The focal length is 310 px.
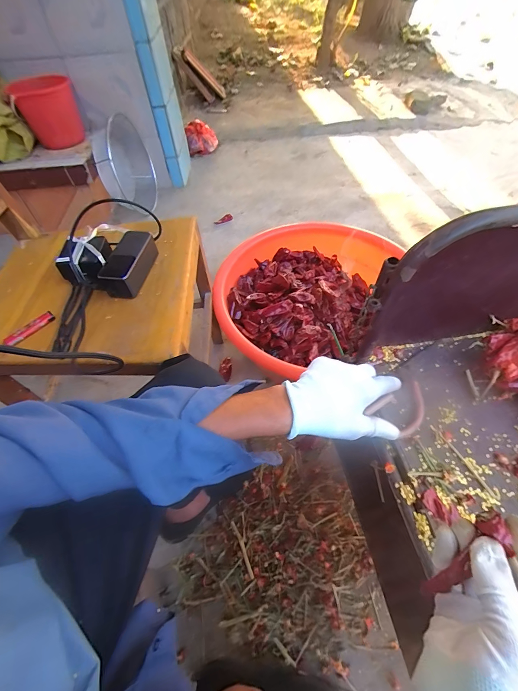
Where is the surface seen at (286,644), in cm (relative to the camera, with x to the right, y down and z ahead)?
(5.0, 55.8, 58.8)

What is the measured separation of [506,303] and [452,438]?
8.83 inches

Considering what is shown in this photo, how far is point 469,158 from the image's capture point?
1657 mm

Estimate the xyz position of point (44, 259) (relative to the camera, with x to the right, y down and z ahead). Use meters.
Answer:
(-0.426, -0.171, 0.600)

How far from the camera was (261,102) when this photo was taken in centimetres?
203.0

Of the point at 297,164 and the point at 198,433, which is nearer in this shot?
the point at 198,433

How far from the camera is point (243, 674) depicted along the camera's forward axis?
0.561m

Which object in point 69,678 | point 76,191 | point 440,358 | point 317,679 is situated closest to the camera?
point 69,678

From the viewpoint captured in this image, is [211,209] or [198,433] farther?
[211,209]

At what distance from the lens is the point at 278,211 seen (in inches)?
56.16

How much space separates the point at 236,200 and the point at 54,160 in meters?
0.738

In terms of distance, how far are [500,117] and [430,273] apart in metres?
2.465

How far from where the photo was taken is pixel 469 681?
0.186 m

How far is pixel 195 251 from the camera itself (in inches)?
25.10

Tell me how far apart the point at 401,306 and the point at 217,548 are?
0.626 meters

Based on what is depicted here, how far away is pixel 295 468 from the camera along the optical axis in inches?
30.51

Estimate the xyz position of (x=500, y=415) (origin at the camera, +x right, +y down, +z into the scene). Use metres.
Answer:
(0.311, 0.090, 0.406)

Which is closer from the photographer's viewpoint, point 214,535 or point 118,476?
point 118,476

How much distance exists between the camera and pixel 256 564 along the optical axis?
64.3cm

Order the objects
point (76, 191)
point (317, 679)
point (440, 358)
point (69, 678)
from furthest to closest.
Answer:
1. point (76, 191)
2. point (317, 679)
3. point (440, 358)
4. point (69, 678)

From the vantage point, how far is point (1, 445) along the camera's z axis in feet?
0.812

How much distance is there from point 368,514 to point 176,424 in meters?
0.583

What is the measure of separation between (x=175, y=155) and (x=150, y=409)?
1560mm
